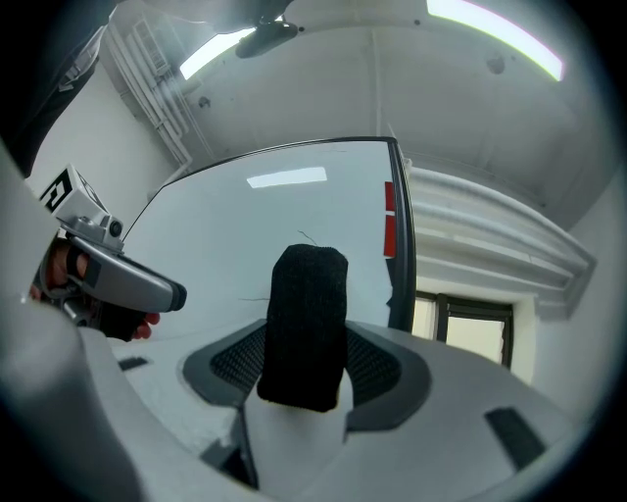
Between the surface at [223, 130] and the surface at [237, 297], the one more in the foreground is the surface at [237, 297].
A straight line from the surface at [337, 187] to the surface at [223, 130] would be 2.69 meters long.
The distance between the camera and the surface at [362, 117] comes out to 1.33 meters.
Of the surface at [254, 119] and the surface at [337, 187], the one in front from the camera's view is the surface at [337, 187].
